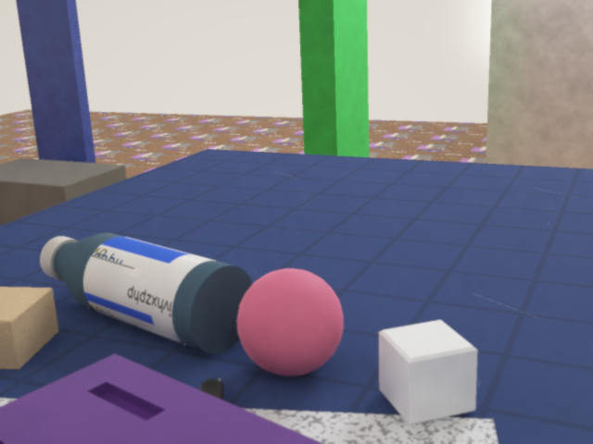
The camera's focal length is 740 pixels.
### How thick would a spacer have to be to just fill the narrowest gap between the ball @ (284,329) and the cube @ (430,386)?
approx. 24 mm

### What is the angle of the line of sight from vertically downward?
approx. 73 degrees

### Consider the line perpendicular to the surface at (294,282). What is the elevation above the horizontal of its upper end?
approx. 69 degrees

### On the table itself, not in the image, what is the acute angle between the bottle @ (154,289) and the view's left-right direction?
approx. 40 degrees

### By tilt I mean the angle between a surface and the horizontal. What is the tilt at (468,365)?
approx. 90 degrees

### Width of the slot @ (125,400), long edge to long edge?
approx. 11 mm

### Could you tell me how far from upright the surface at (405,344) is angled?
approx. 89 degrees

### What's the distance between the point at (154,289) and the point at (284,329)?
approx. 94 mm

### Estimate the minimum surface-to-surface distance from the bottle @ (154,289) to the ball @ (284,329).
approx. 17 mm

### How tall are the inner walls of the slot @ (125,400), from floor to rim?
approx. 6 mm

